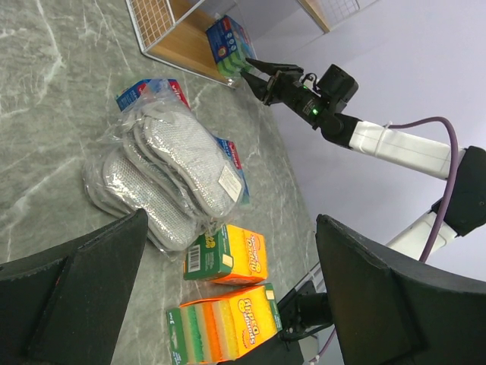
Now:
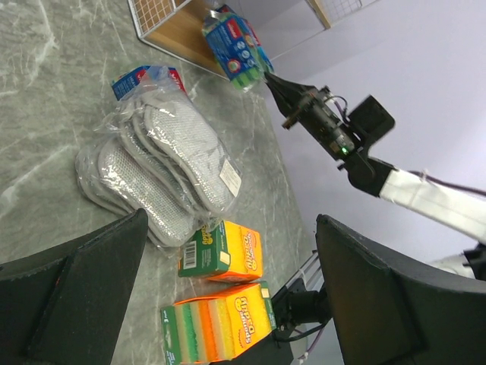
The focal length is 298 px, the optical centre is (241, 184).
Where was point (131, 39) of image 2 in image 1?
[135, 54]
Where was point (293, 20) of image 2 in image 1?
[295, 25]
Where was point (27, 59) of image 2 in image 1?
[37, 79]
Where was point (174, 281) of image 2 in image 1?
[179, 284]
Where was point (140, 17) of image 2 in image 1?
[142, 32]
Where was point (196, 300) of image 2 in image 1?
[200, 302]
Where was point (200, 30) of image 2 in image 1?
[203, 41]
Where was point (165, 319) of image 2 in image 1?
[171, 321]
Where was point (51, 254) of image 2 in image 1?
on the gripper
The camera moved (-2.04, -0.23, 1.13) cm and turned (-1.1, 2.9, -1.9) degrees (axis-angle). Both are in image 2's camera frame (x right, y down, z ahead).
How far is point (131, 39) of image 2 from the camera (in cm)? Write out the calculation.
Same point in image 1: (135, 54)
Lens distortion: small
With the camera's turn undone = (135, 54) rotated by (1.1, -2.9, 1.9) degrees = (121, 41)
Shift in x = 121 - 131 = -10 px
Pixels from centre = 121 - 241 = -120 px
Depth = (focal length * move right - pixels from centre * move ahead) / shift = (298 * (-2.04) - (-120) * 1.13) / (-10) = (-607.92 - (-135.6)) / (-10) = -472.32 / (-10) = 47.2 cm
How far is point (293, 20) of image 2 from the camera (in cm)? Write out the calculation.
Same point in image 1: (295, 25)
Lens distortion: small
With the camera's turn undone = (295, 25) rotated by (1.1, -2.9, 1.9) degrees = (285, 21)
Shift in x = 285 - 293 = -8 px, too small to triangulate
Depth ≈ 86.7 cm
